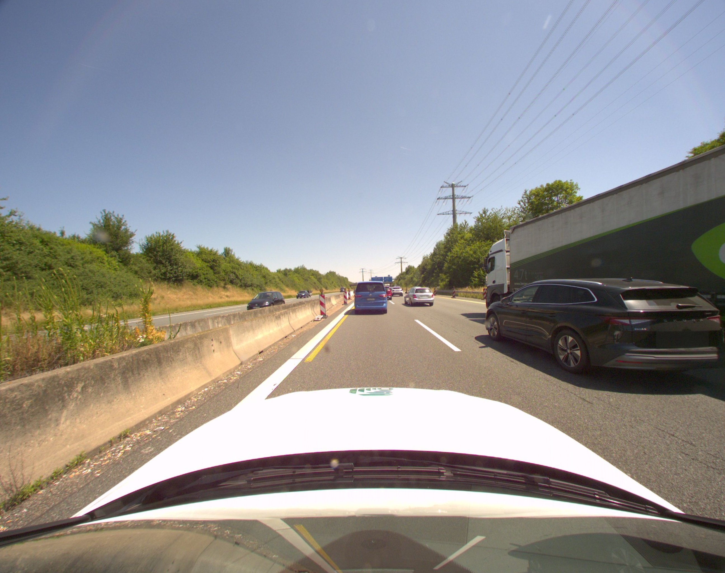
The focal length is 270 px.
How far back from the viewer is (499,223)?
1793 inches

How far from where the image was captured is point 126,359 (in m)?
3.08

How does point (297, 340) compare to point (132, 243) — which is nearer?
point (297, 340)

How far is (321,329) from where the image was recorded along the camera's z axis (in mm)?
10052

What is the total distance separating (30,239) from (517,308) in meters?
35.1

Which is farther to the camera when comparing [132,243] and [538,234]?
[132,243]

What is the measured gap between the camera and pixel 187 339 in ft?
13.6

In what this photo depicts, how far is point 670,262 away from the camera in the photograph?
5.66 meters

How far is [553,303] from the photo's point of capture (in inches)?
205

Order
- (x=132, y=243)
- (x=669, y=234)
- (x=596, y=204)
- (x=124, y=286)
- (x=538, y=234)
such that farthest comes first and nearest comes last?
(x=132, y=243) → (x=124, y=286) → (x=538, y=234) → (x=596, y=204) → (x=669, y=234)

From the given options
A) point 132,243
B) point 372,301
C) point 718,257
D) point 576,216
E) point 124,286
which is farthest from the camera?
point 132,243

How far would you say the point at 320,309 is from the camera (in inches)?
538

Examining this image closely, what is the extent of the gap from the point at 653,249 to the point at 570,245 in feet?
8.13

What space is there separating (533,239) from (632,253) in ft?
12.9

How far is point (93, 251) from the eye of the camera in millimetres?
27942

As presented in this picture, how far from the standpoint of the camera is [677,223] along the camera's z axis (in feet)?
18.1

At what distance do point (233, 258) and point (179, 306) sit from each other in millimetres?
43838

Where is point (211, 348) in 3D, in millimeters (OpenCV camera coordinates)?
(-2721, 1086, 4719)

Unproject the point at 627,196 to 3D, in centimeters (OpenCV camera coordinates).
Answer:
(628, -210, 655)

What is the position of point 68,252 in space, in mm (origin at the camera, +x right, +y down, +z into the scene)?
(-28132, -2973, 25470)

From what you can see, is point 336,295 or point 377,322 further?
point 336,295

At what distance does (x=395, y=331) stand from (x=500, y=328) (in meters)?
3.35

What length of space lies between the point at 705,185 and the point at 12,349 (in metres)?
10.1
